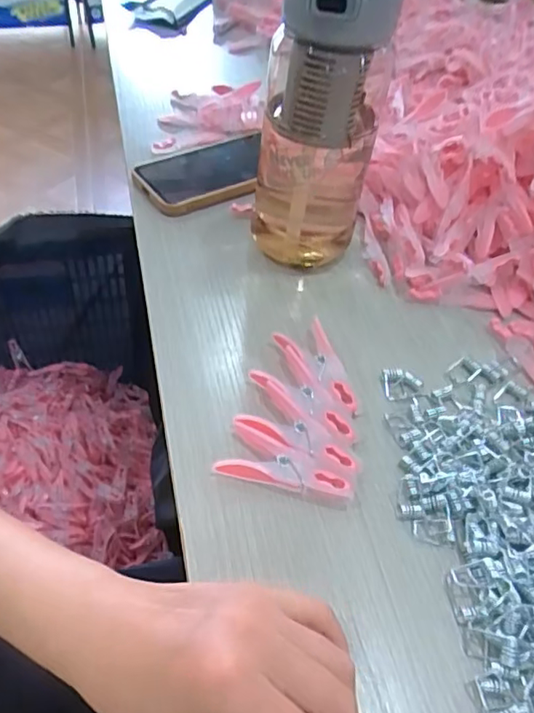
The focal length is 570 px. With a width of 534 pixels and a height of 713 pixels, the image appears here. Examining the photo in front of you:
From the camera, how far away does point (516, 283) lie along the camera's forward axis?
1.479 ft

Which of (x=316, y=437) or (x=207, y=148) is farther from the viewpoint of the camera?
(x=207, y=148)

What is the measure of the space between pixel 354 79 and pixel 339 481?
0.803 feet

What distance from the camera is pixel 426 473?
33.7cm

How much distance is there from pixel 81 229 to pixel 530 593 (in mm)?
928

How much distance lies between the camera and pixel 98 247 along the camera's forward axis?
104.3 cm

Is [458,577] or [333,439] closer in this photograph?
[458,577]

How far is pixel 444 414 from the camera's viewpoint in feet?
1.21

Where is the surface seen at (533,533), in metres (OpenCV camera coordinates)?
(0.143, 0.096, 0.310)

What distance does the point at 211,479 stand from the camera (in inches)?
12.75

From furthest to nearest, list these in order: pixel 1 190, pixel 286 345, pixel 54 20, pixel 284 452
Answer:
pixel 54 20 → pixel 1 190 → pixel 286 345 → pixel 284 452

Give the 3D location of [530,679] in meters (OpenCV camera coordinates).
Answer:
(0.122, 0.150, 0.261)

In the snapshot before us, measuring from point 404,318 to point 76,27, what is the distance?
8.173ft

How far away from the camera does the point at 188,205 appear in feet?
1.66

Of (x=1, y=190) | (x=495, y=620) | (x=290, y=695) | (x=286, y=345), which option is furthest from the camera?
(x=1, y=190)

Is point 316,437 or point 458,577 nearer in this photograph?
point 458,577

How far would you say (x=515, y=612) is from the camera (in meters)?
0.28

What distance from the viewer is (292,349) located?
385 millimetres

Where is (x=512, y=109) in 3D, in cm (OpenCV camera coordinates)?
(19.1, -19.1, 48.2)

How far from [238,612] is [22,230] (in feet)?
3.09

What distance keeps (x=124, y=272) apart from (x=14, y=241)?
0.665 ft

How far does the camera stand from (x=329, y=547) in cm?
30.8

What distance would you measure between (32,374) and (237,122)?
2.458 feet
